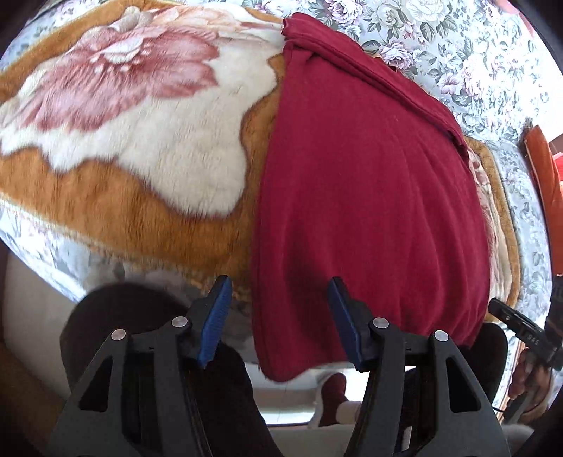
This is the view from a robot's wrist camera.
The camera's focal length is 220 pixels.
more distant: the spot at pixel (x=436, y=193) or the spot at pixel (x=286, y=168): spot at pixel (x=436, y=193)
the spot at pixel (x=234, y=197) depth estimate (centimetres): 13.2
the spot at pixel (x=202, y=220) z distance from camera (centimetres): 12.3
the spot at pixel (x=246, y=156) depth estimate (centimetres): 14.2
the spot at pixel (x=235, y=240) distance to camera (centimetres): 12.9
Distance (the spot at pixel (x=202, y=220), the spot at pixel (x=246, y=156)) (centimetres): 5.4
viewer distance to the spot at pixel (x=105, y=145) (centimetres): 10.7
